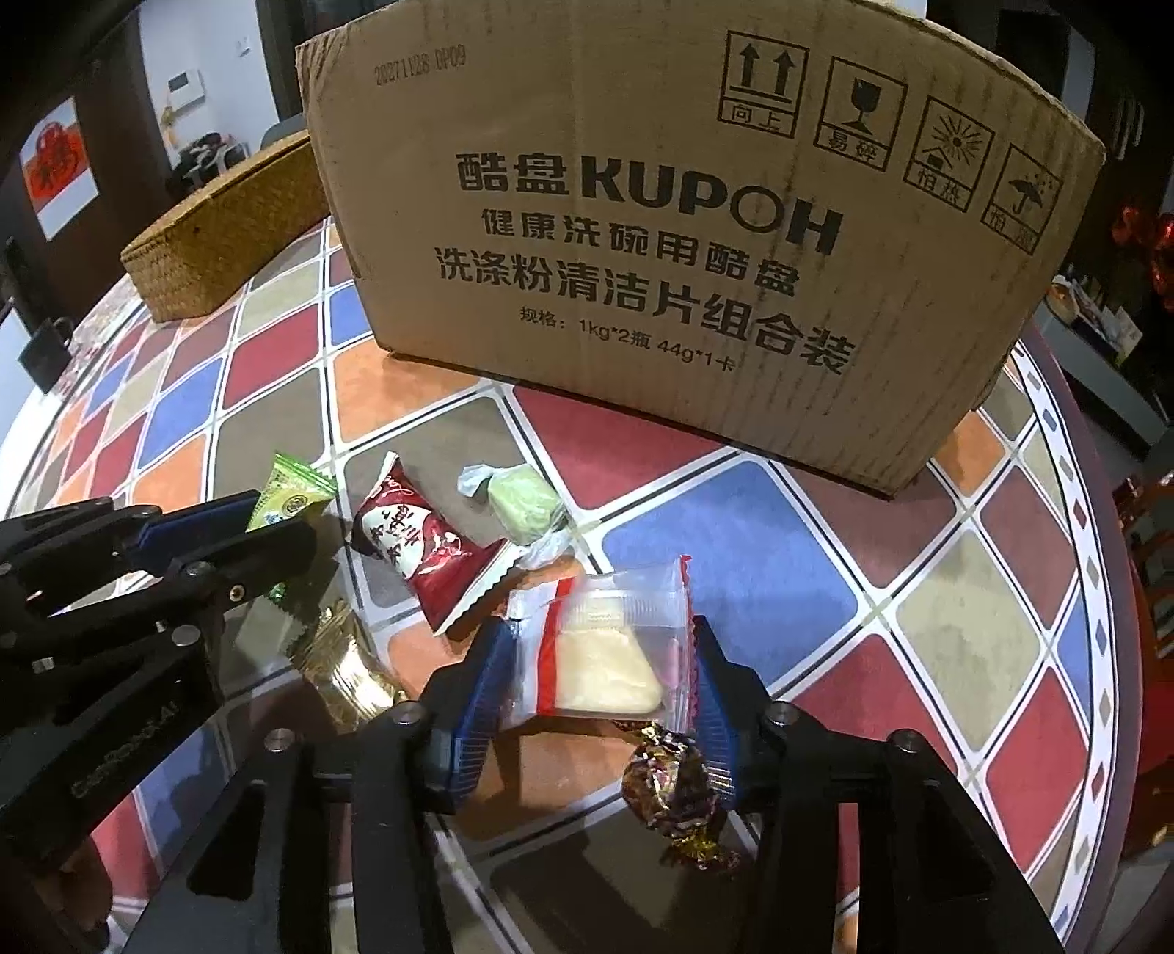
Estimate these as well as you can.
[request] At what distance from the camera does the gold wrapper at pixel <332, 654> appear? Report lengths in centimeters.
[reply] About 11.6 cm from the camera.
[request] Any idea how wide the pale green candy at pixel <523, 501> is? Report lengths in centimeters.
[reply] Close to 1.9 cm.
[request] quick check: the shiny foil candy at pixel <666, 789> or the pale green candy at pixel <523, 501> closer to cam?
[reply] The shiny foil candy.
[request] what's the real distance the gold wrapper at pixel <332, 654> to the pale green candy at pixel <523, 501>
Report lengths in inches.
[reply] roughly 3.1 in
